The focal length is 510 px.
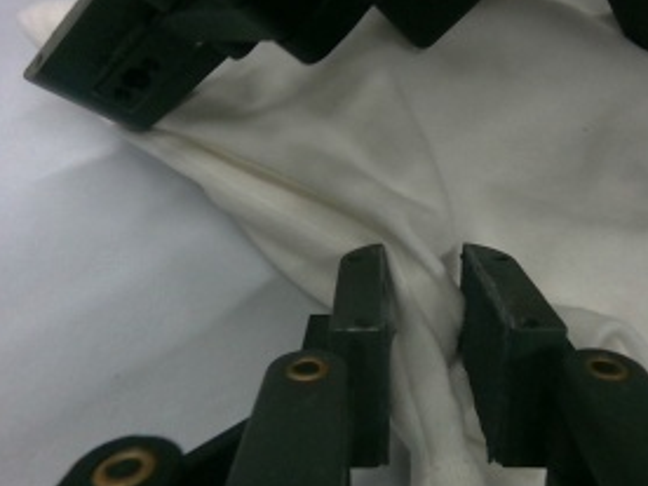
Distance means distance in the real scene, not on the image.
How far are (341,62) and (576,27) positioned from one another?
8.0cm

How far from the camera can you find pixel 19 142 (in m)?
0.133

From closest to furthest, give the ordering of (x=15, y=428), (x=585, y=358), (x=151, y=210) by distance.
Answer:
1. (x=585, y=358)
2. (x=15, y=428)
3. (x=151, y=210)

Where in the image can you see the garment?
(590, 149)

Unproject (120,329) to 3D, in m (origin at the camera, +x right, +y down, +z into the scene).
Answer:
(-0.043, 0.019, 0.113)

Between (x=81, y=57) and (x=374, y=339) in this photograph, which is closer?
(x=374, y=339)

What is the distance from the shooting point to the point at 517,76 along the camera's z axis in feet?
0.461

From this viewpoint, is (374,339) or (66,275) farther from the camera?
(66,275)

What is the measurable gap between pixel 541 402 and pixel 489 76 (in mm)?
100

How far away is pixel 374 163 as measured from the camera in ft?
0.380

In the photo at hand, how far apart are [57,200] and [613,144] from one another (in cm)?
14.0

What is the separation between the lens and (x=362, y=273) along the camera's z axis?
0.290ft

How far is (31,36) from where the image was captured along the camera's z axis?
0.147 metres

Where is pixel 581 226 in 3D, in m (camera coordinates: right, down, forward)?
(0.060, -0.004, 0.113)

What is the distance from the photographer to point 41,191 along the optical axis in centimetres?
12.7

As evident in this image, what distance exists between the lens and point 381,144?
0.119 m

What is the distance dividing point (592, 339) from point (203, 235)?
8.7cm

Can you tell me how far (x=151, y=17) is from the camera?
0.105 m
